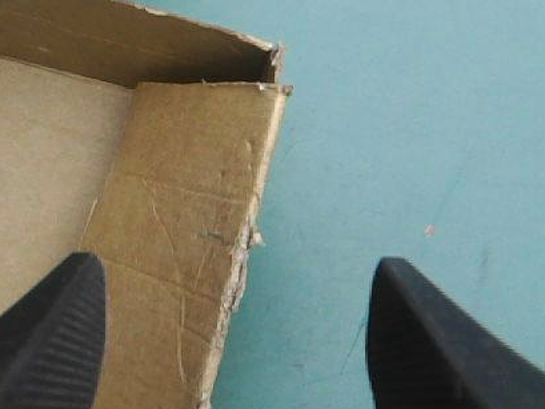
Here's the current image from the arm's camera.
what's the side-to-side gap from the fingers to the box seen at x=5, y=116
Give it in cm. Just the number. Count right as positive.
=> -10.9
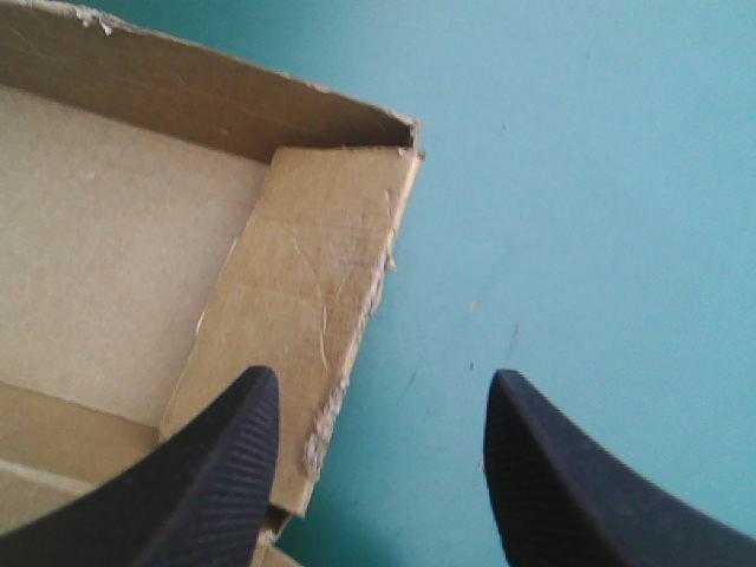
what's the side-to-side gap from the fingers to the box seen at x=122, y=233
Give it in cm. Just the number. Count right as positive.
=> -14.7
